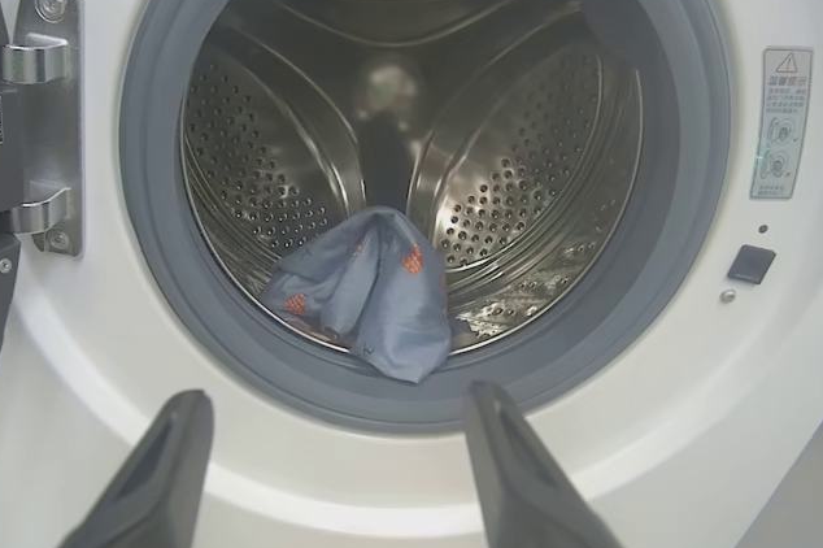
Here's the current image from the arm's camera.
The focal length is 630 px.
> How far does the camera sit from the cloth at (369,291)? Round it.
46 centimeters
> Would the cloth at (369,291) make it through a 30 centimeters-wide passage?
yes
